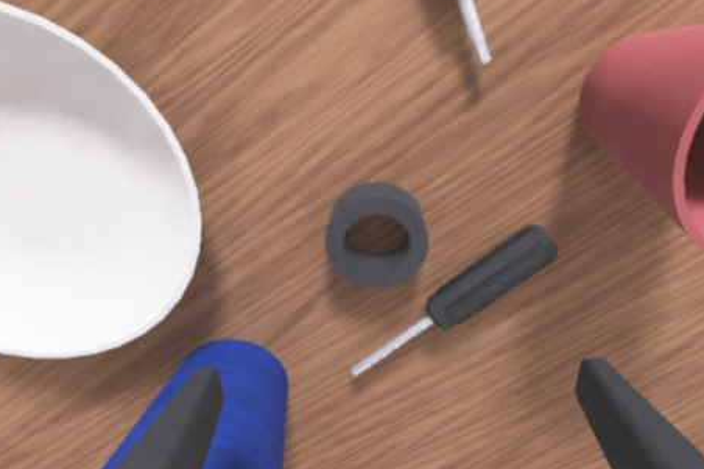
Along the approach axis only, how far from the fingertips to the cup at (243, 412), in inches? 2.0 in
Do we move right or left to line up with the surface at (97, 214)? left
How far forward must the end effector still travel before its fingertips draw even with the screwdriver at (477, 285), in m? 0.079 m
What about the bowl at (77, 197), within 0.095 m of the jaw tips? no
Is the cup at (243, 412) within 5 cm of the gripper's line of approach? no
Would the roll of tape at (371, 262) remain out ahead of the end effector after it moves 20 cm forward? no
